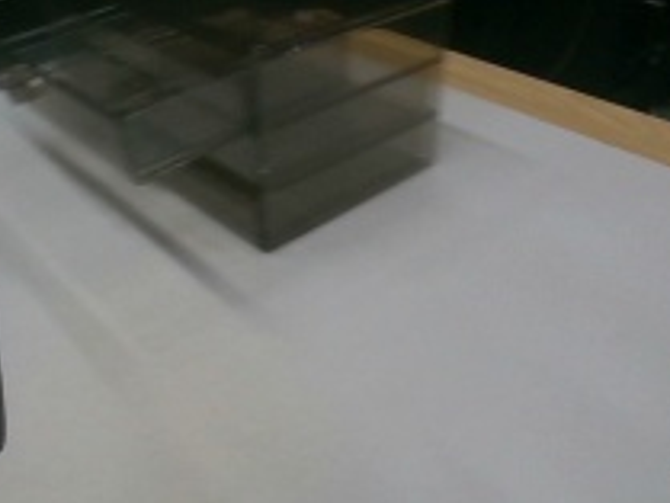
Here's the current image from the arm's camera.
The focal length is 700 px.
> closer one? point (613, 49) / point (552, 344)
Point (552, 344)
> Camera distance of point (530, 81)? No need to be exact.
23 inches
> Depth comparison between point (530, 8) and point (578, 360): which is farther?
Point (530, 8)
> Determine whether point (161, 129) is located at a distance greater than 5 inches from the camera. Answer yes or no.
Yes
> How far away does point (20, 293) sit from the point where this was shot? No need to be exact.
13 inches
